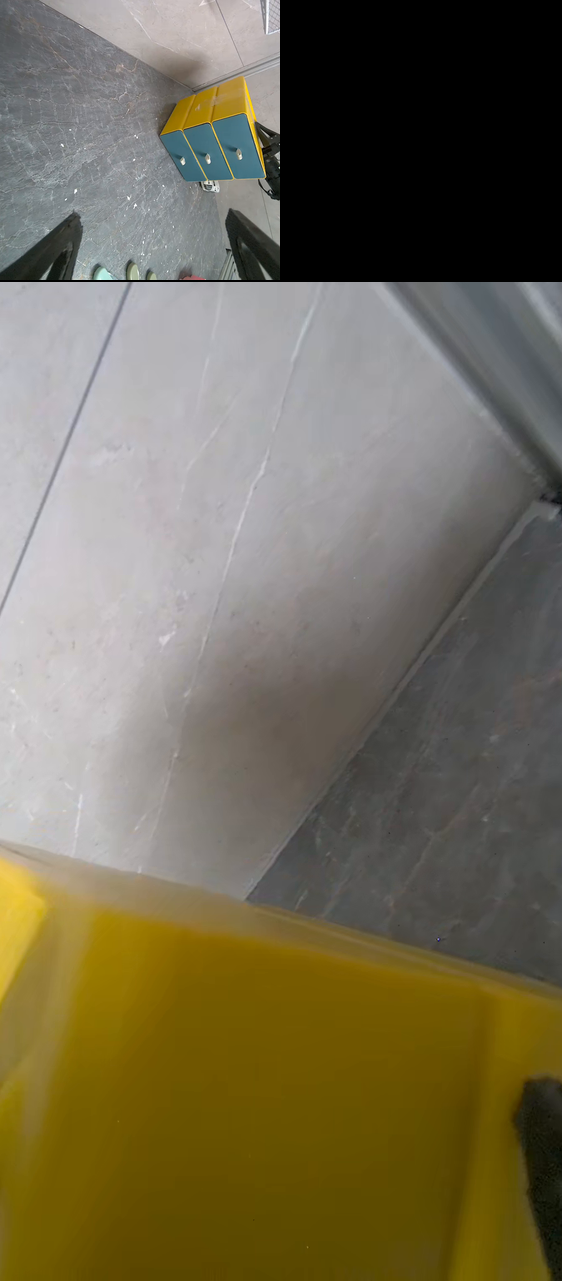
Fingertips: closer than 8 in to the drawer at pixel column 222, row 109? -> No.
